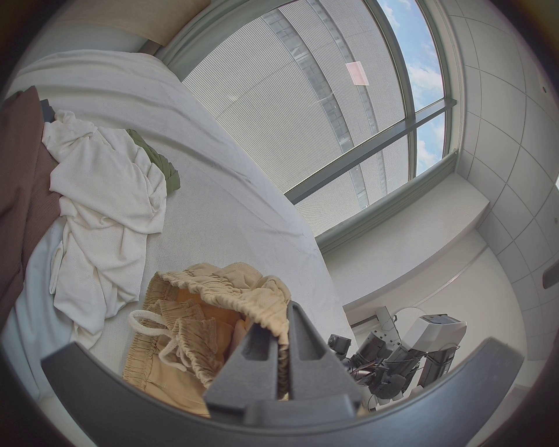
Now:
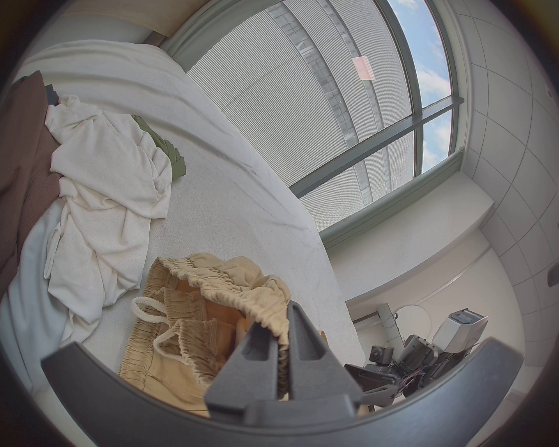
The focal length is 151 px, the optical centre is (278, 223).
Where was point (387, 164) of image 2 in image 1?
[382, 167]
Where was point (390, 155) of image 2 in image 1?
[385, 159]
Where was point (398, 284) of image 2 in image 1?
[396, 287]
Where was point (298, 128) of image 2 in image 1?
[293, 134]
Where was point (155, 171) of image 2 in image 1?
[150, 188]
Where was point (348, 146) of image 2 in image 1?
[343, 151]
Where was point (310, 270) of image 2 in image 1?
[306, 276]
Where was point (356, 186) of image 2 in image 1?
[352, 190]
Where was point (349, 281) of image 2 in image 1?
[347, 285]
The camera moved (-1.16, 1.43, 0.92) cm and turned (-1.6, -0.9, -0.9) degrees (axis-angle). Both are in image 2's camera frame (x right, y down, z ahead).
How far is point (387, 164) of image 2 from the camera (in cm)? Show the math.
Same point in image 1: (382, 167)
Lens distortion: too large to triangulate
Depth ≈ 139.2 cm
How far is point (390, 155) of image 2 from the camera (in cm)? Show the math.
Same point in image 1: (385, 159)
Lens distortion: too large to triangulate
Depth ≈ 131.8 cm
